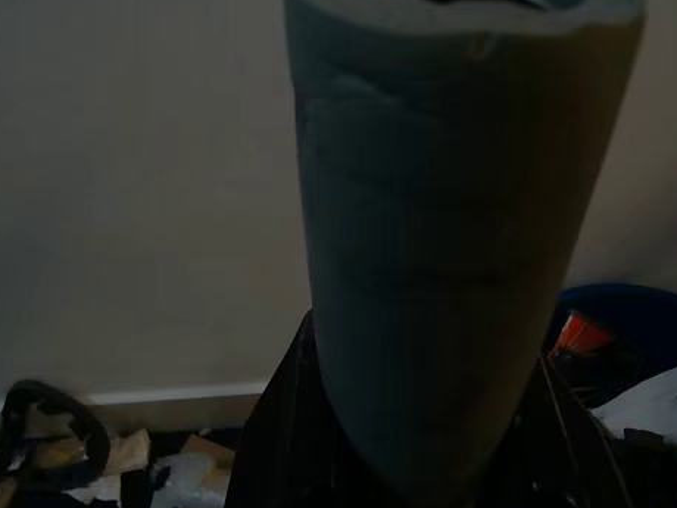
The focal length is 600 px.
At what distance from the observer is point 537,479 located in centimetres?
6.0

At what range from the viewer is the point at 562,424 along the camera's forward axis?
0.07 meters

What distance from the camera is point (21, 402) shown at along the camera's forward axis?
788mm

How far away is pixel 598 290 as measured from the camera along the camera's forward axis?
1.975 ft

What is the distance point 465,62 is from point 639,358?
2.203 ft

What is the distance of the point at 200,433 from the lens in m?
0.83

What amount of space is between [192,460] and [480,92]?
0.78 meters

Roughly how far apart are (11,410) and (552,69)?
2.937ft

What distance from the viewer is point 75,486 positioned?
786 mm

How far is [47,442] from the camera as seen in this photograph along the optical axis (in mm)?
826

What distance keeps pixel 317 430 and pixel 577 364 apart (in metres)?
0.61

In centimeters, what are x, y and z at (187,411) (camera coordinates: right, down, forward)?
(-20.0, 20.9, 80.1)

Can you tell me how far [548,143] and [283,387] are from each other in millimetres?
40

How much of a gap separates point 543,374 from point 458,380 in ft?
0.07

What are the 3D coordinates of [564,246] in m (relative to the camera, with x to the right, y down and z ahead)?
(0.024, -0.001, 0.061)

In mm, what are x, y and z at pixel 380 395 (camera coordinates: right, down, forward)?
(4, 14, 61)

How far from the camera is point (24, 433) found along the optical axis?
0.82 m

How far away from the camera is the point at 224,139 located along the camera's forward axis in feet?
1.68
